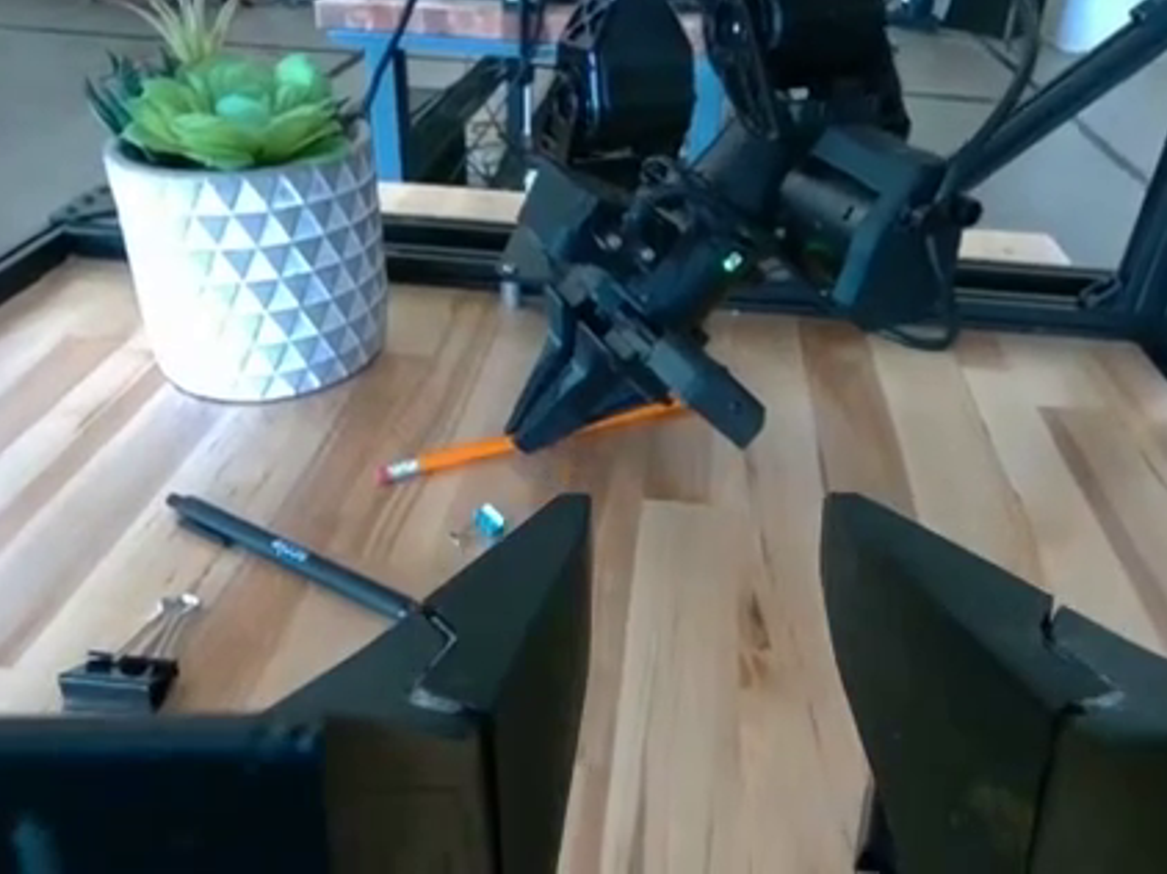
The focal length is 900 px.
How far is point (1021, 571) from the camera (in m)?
0.400
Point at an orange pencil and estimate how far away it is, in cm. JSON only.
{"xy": [449, 457], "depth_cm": 44.4}
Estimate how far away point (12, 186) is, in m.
2.897
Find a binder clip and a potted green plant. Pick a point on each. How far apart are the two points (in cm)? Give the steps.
Binder clip: pixel (117, 684), depth ≈ 31.1 cm
Potted green plant: pixel (239, 145), depth ≈ 41.2 cm
Offset across the image ≈ 21.6 cm
Depth offset = 41.2 − 31.1 = 10.1 cm
Total distance = √(offset across the image² + depth offset²) = √(21.6² + 10.1²) = 23.8 cm
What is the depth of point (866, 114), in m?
0.385
